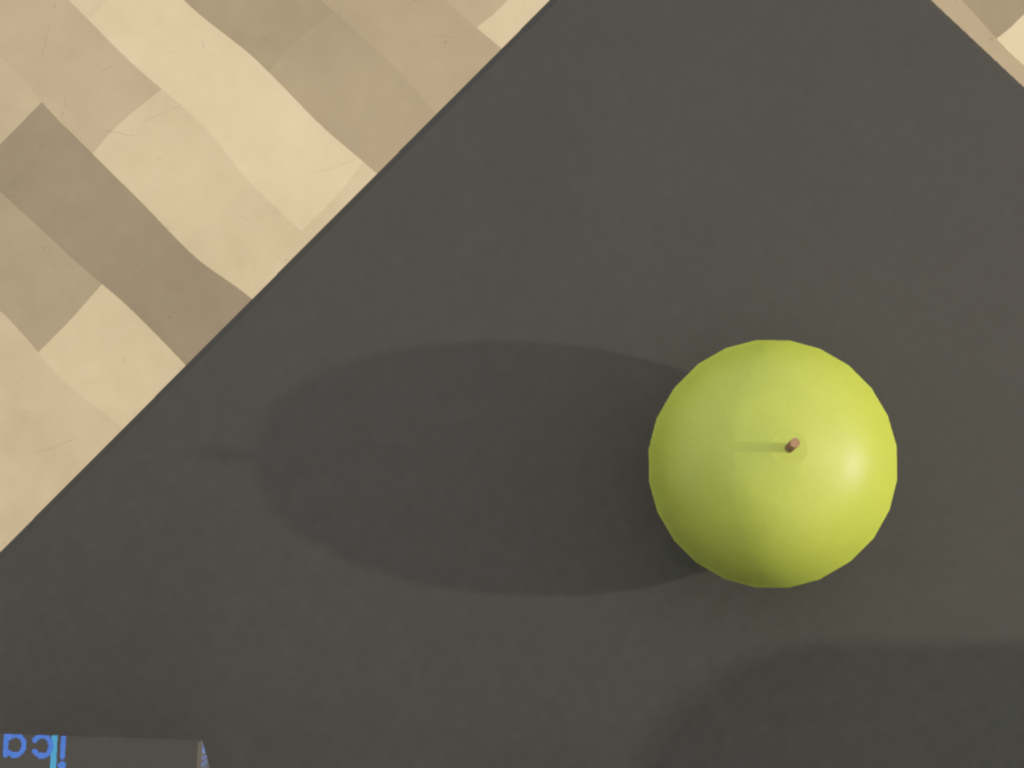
Depth estimate for the spot at pixel column 779, row 509, please. A rough figure will do. Answer: 91 cm
So which is further, the spot at pixel column 146, row 342 or the spot at pixel column 758, row 420? Answer: the spot at pixel column 146, row 342
Give an estimate of the distance between the spot at pixel column 765, row 261 and the spot at pixel column 854, row 415. A rough figure will do. Answer: 8 cm
